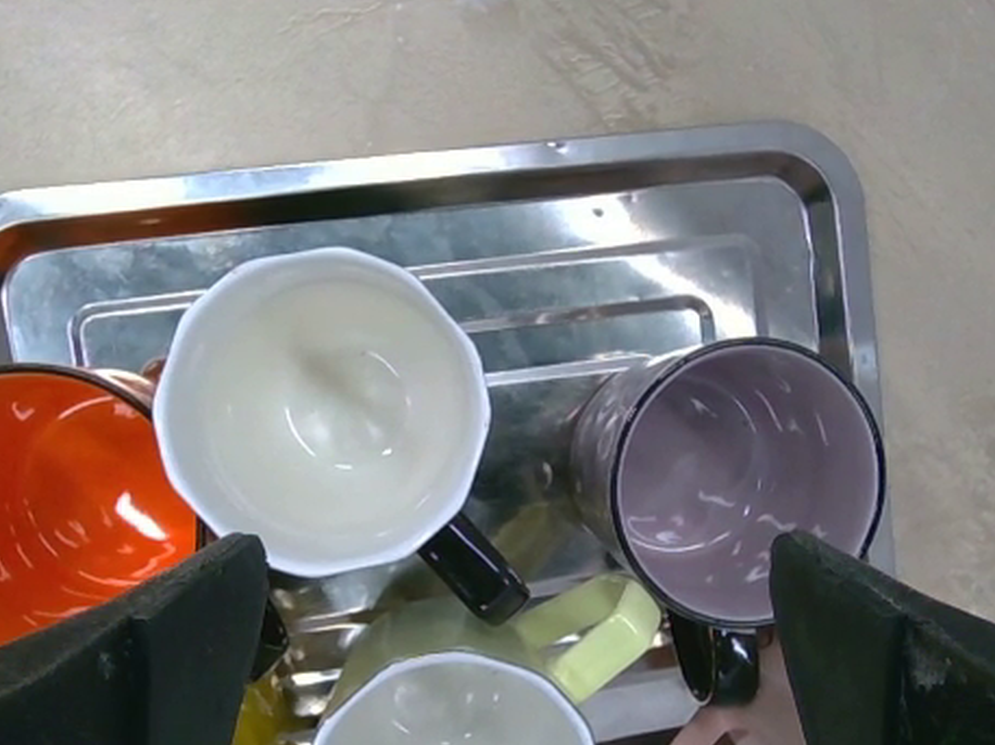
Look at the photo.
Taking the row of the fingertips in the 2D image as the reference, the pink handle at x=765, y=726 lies below it.
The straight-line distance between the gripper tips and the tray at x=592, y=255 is 21.3 centimetres.
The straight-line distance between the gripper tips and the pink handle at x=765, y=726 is 16.3 centimetres.
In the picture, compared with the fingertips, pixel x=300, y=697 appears lower.
